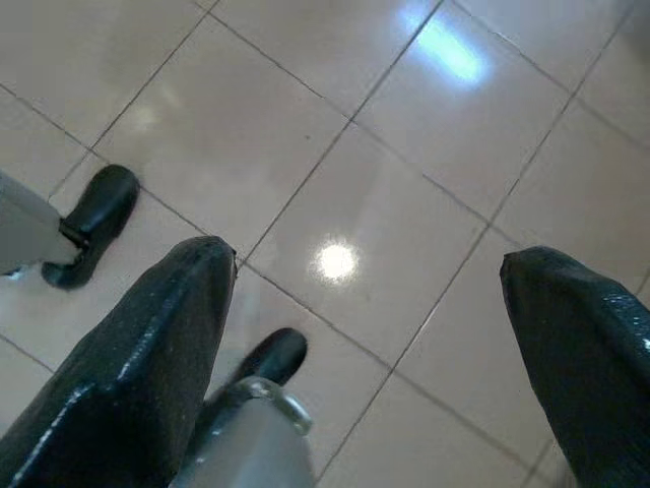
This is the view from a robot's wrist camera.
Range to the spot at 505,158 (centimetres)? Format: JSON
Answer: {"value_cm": 70.2}
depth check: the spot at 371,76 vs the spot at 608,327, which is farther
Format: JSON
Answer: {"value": "spot at 371,76"}
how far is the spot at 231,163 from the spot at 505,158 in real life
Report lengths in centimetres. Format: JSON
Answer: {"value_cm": 46.0}
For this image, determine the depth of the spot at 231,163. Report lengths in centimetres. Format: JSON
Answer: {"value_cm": 63.7}
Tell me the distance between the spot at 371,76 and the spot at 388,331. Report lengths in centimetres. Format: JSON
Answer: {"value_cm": 41.7}
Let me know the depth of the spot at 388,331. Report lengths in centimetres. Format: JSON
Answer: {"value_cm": 64.2}
